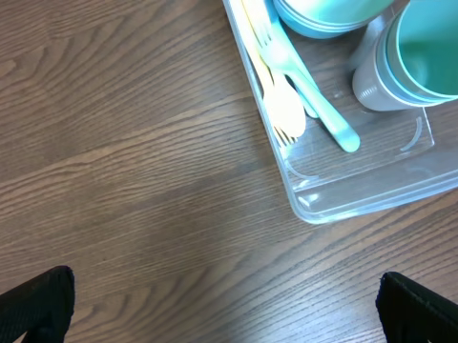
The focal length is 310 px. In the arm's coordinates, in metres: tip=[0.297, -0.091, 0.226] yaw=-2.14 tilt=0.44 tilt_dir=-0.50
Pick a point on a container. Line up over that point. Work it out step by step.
Container: pixel (435, 147)
Spot straight below the gripper: (234, 200)
Gap right in the picture ≈ 0.206 m
Gap up in the picture ≈ 0.058 m
Picture right, in the arm's axes = (cos(yaw), sin(yaw)) = (cos(-2.14), sin(-2.14)) = (-0.539, -0.842)
Picture up, in the arm's axes = (-sin(yaw), cos(yaw)) = (0.842, -0.539)
Move = gap right × picture right + gap up × picture up = 0.206 × (-0.539, -0.842) + 0.058 × (0.842, -0.539) = (-0.062, -0.205) m
Goal = tip + move = (0.297, -0.091) + (-0.062, -0.205) = (0.235, -0.296) m
Length of the move = √((-0.062)² + (-0.205)²) = 0.214 m
Lined up to begin with (within 0.02 m)? 0.214 ≥ 0.02, so no
